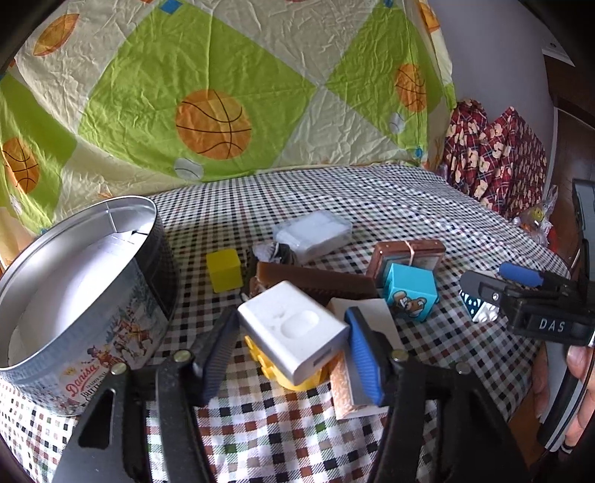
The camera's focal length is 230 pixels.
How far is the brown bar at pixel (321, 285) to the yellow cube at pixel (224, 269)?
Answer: Estimated: 8.4 centimeters.
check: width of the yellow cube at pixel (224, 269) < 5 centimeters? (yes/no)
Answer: yes
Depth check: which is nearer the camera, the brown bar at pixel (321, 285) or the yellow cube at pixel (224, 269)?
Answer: The brown bar is closer.
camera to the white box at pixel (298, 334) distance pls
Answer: It's 9.9 centimeters away.
